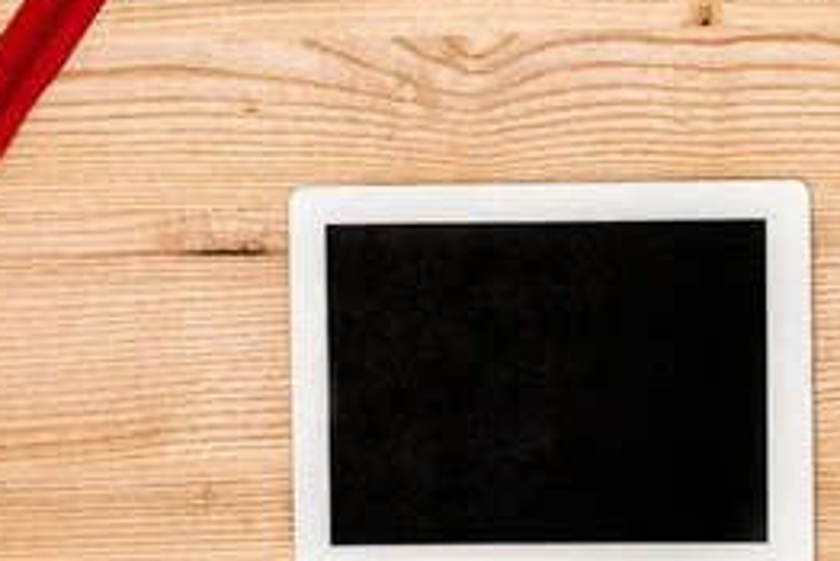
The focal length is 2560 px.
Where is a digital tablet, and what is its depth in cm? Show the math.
Location: (549, 383)
Endpoints: (293, 389), (806, 376)
Size in the image = √((806 - 293)² + (389 - 376)²) = 513 px
True size ≈ 24.0 cm
Distance = focal length × true size / size in the image = 2560 × 24.0 / 513 = 119.8 cm
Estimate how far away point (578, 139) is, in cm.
121.3
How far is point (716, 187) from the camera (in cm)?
120.4
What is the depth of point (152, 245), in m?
1.224
